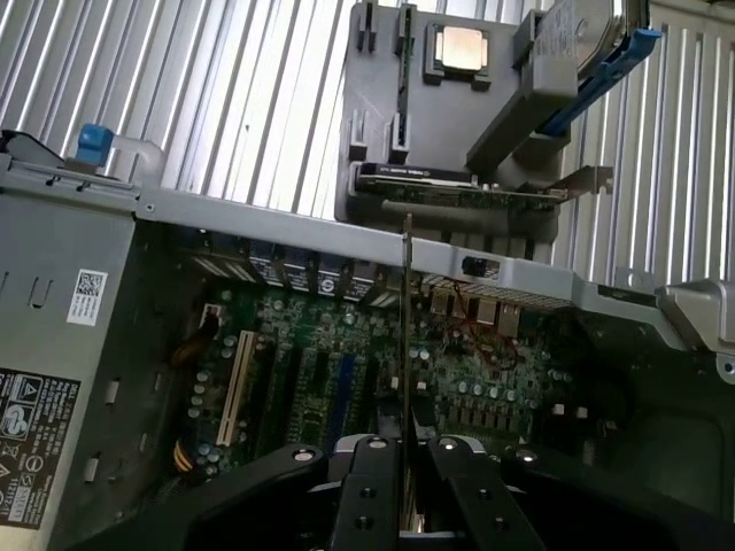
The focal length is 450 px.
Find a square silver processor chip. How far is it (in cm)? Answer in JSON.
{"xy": [461, 46], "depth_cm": 41.9}
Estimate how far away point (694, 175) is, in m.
0.45
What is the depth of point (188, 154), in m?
0.39
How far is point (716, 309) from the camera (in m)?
0.24
